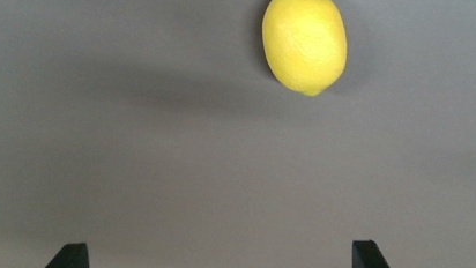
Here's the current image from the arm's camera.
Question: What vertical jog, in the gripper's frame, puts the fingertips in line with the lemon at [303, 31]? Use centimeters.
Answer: Up: 7.9 cm.

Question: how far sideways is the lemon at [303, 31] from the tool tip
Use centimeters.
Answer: Right: 5.1 cm.

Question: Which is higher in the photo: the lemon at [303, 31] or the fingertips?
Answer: The lemon at [303, 31].

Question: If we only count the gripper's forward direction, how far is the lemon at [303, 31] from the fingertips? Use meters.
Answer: About 0.176 m.

